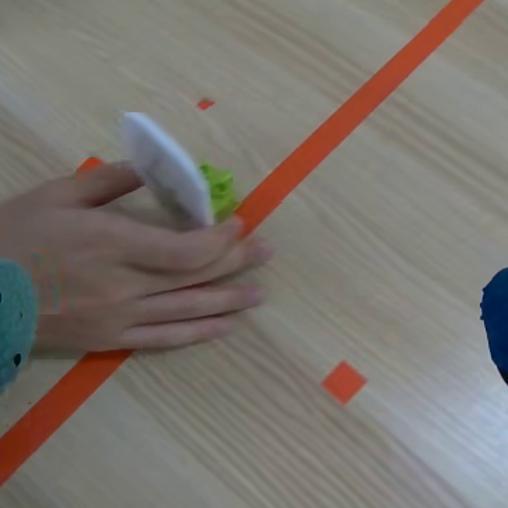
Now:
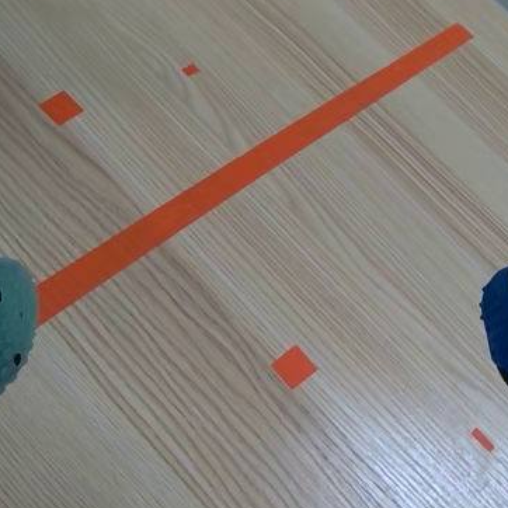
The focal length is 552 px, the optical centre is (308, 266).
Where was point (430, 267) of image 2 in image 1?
[473, 255]
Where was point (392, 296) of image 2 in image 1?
[436, 294]
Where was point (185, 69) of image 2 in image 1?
[200, 104]
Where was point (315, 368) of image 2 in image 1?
[364, 380]
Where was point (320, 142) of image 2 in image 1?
[342, 147]
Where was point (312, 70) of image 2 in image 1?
[323, 74]
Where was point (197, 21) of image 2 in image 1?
[203, 52]
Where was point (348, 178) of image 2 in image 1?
[375, 179]
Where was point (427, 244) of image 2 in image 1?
[467, 232]
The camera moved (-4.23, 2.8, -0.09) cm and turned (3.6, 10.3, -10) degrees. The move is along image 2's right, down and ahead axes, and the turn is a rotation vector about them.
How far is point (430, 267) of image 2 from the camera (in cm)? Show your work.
Same point in image 1: (473, 255)
Lens distortion: small
Corrected for the turn = (473, 255) rotated by (-3.6, -10.3, 10) degrees = (366, 309)
Disparity in x = 366 - 430 = -64 px
Pixels from centre = 366 - 308 = 58 px
Depth = (focal length * move right - pixels from centre * move ahead) / disparity = (552 * (-4.23) - 58 * (-0.09)) / (-64) = (-2334.96 - (-5.22)) / (-64) = -2329.74 / (-64) = 36.4 cm
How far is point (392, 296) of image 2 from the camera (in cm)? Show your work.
Same point in image 1: (436, 294)
Lens distortion: small
Corrected for the turn = (436, 294) rotated by (-3.6, -10.3, 10) degrees = (326, 341)
Disparity in x = 326 - 392 = -66 px
Pixels from centre = 326 - 308 = 18 px
Depth = (focal length * move right - pixels from centre * move ahead) / disparity = (552 * (-4.23) - 18 * (-0.09)) / (-66) = (-2334.96 - (-1.62)) / (-66) = -2333.34 / (-66) = 35.4 cm
